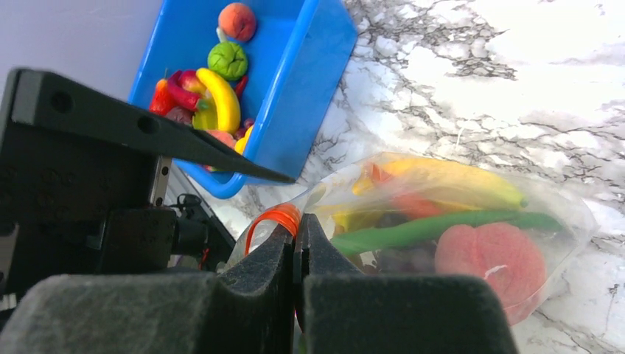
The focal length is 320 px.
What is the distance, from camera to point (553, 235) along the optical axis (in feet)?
0.88

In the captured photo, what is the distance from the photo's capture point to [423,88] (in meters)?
0.37

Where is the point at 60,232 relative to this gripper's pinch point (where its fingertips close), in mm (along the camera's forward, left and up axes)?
(5, 117, -8)

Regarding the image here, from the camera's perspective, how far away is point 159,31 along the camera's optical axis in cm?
57.3

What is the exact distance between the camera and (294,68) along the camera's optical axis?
1.165 ft

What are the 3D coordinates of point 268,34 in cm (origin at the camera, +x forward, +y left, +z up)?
(56.4, 8.2, 25.7)

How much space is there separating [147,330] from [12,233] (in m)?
0.14

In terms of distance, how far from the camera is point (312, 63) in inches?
14.95

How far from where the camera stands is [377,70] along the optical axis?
1.369 feet

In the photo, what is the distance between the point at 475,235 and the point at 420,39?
0.25m

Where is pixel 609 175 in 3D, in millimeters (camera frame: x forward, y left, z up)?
(260, -243, 3)

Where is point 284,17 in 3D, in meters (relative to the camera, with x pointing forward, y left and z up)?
(0.528, 0.050, 0.269)

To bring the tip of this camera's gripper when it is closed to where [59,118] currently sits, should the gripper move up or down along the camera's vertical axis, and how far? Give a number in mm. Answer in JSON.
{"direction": "up", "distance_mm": 42}

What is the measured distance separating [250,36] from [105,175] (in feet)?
1.63

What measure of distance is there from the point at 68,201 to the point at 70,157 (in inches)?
0.79

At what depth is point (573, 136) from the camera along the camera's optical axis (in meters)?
0.28

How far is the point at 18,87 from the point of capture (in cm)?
11.8

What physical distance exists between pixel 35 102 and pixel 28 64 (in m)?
0.58

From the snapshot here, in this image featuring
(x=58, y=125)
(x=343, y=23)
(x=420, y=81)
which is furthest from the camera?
(x=343, y=23)

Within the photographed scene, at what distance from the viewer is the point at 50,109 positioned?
0.12m

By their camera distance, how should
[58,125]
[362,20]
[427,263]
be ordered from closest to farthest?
1. [58,125]
2. [427,263]
3. [362,20]

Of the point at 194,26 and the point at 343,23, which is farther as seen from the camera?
the point at 194,26

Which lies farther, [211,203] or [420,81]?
[211,203]

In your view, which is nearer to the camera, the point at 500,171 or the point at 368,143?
the point at 500,171

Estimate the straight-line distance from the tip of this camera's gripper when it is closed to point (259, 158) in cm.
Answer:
23.0

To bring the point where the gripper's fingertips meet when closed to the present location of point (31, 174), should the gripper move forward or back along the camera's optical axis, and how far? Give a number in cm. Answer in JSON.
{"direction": "back", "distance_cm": 2.1}

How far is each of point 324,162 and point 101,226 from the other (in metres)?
0.31
